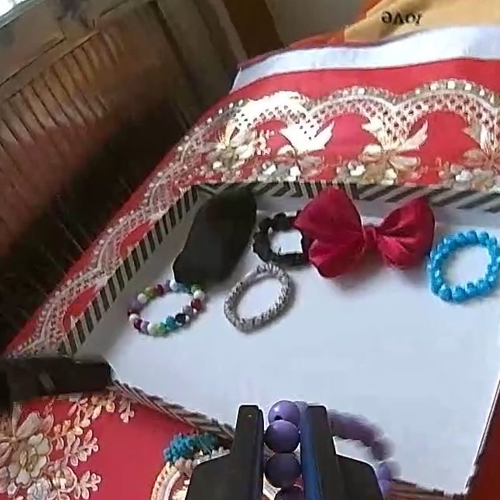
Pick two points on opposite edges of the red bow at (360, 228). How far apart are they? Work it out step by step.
True size ≈ 10.5 cm
Endpoints: (303, 236), (434, 219)
Apparent size = √((434 - 303)² + (236 - 219)²) = 132 px
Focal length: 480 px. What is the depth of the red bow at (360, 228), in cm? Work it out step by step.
Depth = focal length · true size / apparent size = 480 · 10.5 / 132 = 38.2 cm
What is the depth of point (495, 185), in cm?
37.7
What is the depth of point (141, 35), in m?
0.689
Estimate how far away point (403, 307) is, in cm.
32.5
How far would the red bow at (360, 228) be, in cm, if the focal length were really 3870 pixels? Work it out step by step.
Depth = focal length · true size / apparent size = 3870 · 10.5 / 132 = 307.8 cm
